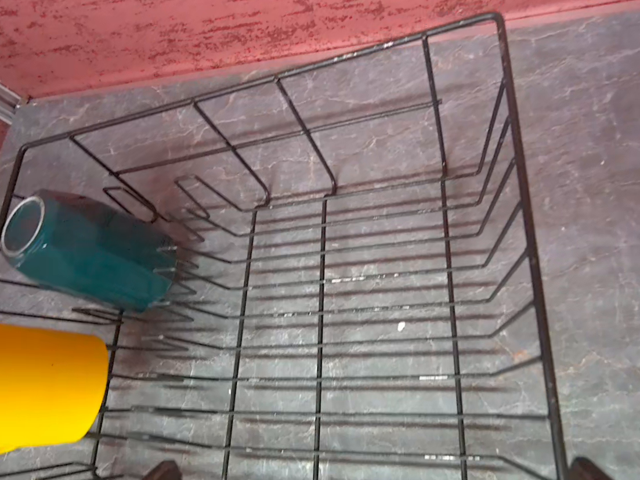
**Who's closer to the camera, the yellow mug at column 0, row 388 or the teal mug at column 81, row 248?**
yellow mug

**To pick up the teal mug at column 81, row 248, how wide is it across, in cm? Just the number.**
7.5

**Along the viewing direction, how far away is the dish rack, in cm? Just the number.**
33.7

